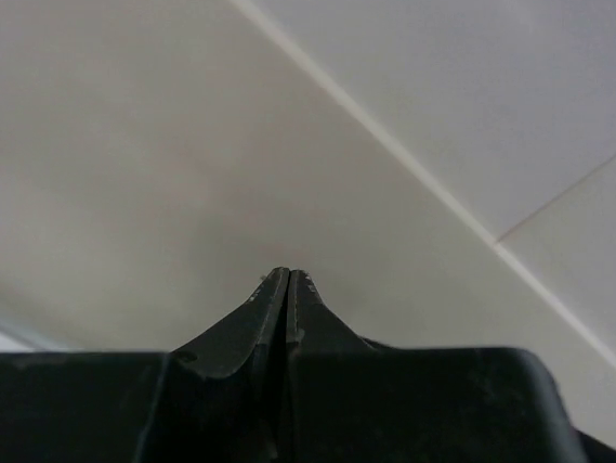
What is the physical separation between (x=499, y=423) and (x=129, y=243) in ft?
1.871

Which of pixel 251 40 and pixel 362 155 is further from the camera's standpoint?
pixel 362 155

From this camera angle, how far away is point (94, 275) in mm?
574

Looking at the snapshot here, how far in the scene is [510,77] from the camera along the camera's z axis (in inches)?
16.86

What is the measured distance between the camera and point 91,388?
32 mm

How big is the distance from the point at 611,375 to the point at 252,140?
65.2cm

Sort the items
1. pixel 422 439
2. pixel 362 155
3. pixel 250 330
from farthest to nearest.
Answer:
pixel 362 155 > pixel 250 330 > pixel 422 439

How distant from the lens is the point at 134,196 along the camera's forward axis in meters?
0.507

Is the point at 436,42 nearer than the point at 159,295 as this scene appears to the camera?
Yes

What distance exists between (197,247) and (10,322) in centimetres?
30.8

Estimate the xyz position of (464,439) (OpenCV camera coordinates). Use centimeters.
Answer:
(1.1, 1.5, 3.0)

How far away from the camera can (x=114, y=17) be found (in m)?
0.403

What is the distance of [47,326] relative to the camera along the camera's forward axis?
2.041 feet

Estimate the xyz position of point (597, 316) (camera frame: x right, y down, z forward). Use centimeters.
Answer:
(41.0, 12.0, 59.8)

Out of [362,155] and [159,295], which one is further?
[159,295]

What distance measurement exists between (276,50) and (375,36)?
0.319ft

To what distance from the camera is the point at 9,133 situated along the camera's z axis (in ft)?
1.535

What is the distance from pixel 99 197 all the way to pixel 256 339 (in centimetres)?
49.5

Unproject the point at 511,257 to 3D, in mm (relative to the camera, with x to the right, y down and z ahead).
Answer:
(264, 34, 550)

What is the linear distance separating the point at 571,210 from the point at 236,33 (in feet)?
1.431

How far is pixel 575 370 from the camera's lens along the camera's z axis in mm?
654

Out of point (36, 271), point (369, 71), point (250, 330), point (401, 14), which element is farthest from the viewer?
point (36, 271)

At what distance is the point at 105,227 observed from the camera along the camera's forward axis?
53.2 cm
